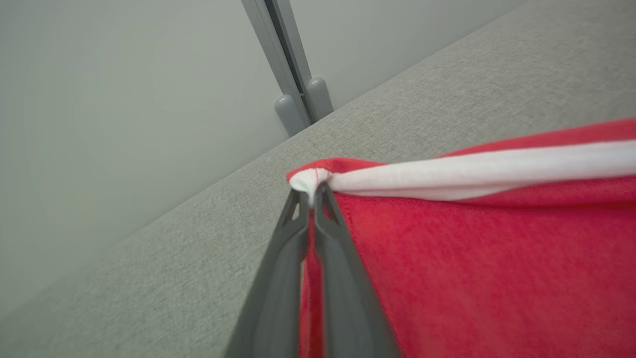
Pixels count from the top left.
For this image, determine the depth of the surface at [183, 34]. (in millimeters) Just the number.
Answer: 317
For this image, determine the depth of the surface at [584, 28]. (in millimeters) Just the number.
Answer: 176
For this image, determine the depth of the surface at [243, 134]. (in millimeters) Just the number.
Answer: 453
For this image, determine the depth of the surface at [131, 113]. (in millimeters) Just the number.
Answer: 346
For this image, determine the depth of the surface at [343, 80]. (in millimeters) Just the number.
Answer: 482
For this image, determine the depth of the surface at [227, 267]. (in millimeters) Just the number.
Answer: 142
